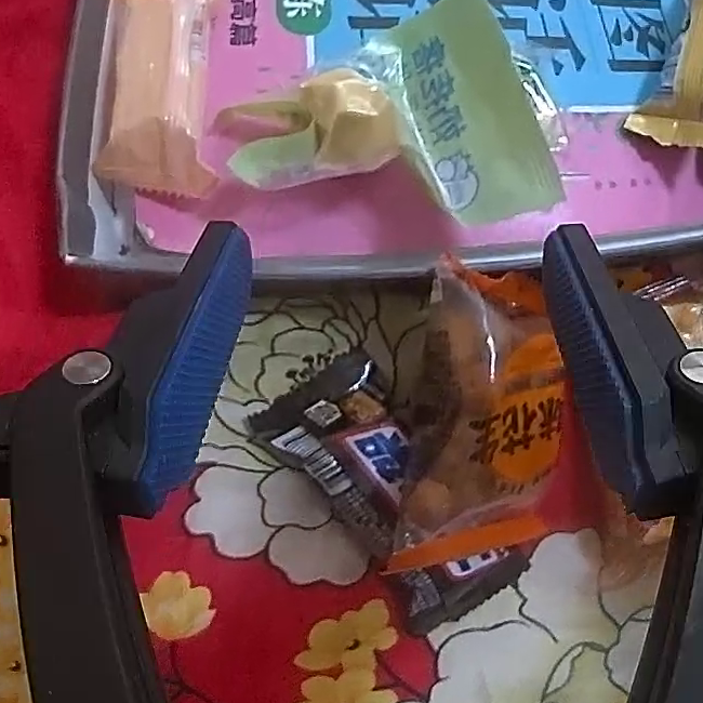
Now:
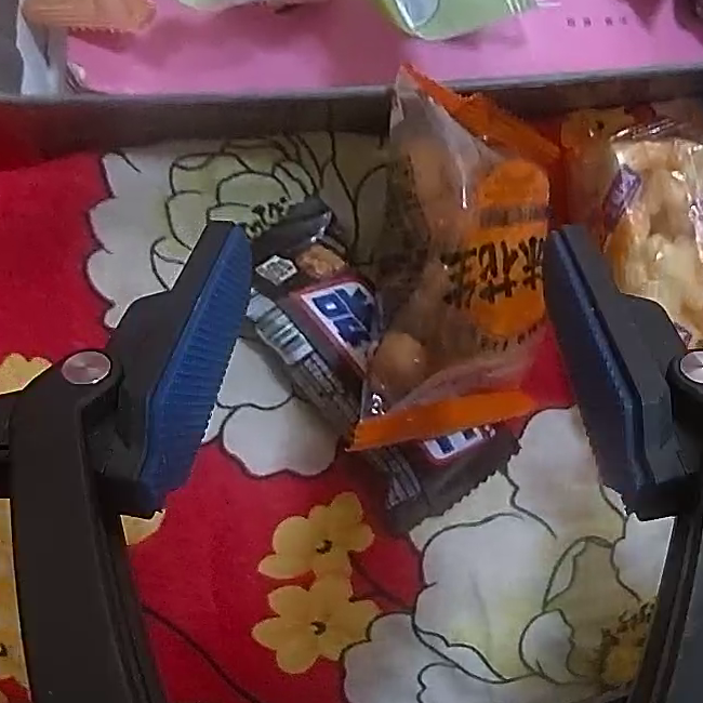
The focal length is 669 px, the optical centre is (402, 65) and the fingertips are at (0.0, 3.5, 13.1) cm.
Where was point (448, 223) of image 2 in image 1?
[477, 393]
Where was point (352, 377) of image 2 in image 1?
[386, 511]
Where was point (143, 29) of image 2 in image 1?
[206, 195]
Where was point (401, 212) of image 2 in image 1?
[437, 374]
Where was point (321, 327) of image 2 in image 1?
[361, 465]
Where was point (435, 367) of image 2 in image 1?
[460, 509]
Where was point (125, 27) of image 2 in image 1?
[190, 192]
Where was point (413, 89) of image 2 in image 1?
[452, 271]
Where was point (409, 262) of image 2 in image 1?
[442, 417]
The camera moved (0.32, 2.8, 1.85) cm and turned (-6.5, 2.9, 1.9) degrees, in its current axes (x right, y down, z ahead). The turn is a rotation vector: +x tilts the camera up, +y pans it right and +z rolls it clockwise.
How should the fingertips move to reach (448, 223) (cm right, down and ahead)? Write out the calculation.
Match in image 1: (477, 393)
Lens distortion: too large to triangulate
Estimated depth ≈ 13.6 cm
Right of the camera = (x − centre x) × depth ÷ focal length = (448 − 402) × 13.6 ÷ 669 = 0.9 cm
Down from the camera = (y − centre y) × depth ÷ focal length = (223 − 65) × 13.6 ÷ 669 = 3.2 cm
From the fingertips = (right, down, depth) − fingertips = (0.9, 3.2, 13.6) − (0.0, 3.5, 13.1) = (0.9, -0.3, 0.5) cm
Between the fingers? maybe
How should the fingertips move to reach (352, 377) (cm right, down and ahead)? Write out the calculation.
Match in image 1: (386, 511)
Lens distortion: too large to triangulate
Estimated depth ≈ 14.4 cm
Right of the camera ≈ -1.2 cm
Down from the camera ≈ 7.3 cm
From the fingertips = (right, down, depth) − fingertips = (-1.2, 7.3, 14.4) − (0.0, 3.5, 13.1) = (-1.2, 3.8, 1.3) cm
Between the fingers? no
